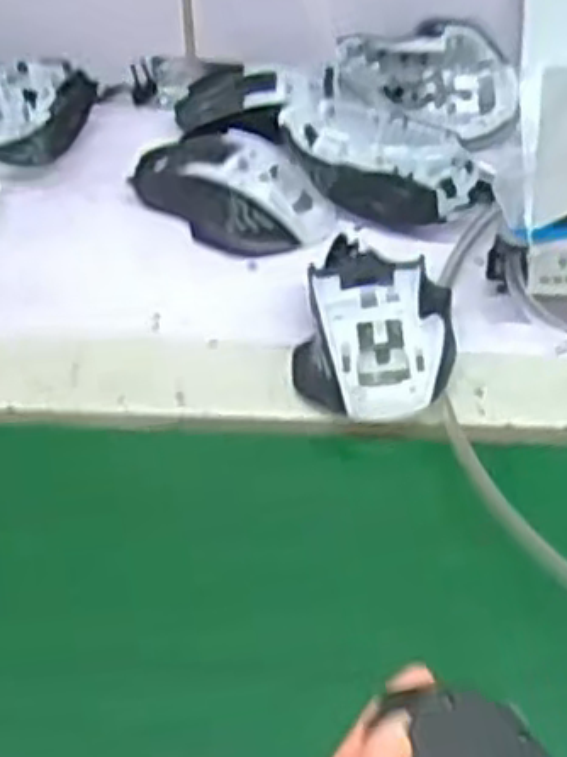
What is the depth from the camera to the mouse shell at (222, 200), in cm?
60.8
